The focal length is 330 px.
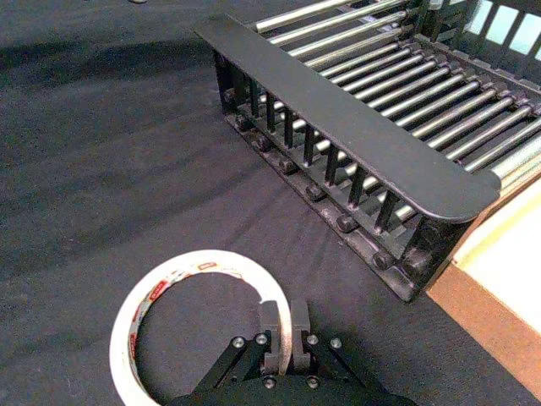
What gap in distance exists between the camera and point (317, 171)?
0.741ft

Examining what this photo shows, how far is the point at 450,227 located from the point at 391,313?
0.07m

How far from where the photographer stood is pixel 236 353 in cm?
14.8

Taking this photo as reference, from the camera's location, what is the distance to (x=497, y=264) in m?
0.20

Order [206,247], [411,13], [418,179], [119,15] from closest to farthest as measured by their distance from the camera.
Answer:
[418,179]
[206,247]
[411,13]
[119,15]

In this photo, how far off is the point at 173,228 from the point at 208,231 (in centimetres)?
2.4

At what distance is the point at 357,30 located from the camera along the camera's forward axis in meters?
0.31

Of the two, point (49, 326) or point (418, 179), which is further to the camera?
point (49, 326)

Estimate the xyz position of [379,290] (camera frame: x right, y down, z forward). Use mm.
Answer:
(62, 48, 192)

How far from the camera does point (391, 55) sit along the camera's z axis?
34.0 cm

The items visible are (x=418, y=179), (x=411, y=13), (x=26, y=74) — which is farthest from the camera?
(x=26, y=74)

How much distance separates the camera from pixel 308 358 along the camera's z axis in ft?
0.50

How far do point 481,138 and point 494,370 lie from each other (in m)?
0.17

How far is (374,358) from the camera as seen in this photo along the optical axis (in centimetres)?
16.8

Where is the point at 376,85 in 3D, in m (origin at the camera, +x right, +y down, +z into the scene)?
(0.096, -0.114, 0.307)

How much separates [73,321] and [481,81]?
370 mm

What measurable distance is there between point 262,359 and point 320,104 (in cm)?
12.3

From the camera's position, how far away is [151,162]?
0.27 metres

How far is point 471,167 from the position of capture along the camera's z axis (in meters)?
0.24

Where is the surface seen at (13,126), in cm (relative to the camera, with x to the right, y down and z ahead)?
(-24.2, -7.6, 30.8)

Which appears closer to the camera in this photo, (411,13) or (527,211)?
(527,211)

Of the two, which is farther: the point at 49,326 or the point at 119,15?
the point at 119,15
